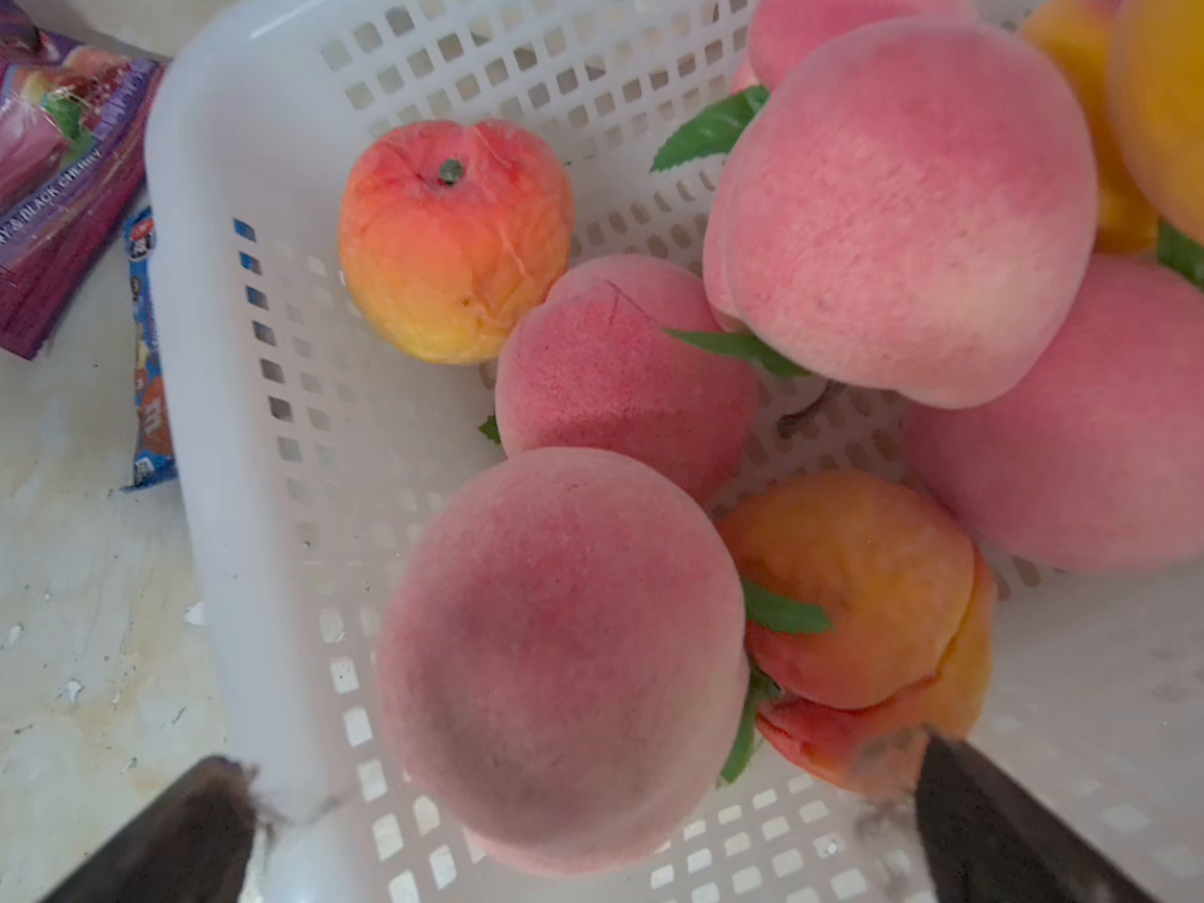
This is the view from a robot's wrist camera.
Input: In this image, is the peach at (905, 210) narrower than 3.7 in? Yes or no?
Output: Yes
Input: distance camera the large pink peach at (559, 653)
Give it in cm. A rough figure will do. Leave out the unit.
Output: 12
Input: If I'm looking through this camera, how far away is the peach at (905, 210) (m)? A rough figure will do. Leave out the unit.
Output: 0.13
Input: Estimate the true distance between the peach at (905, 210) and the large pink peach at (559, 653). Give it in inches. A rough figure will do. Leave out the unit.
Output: 4
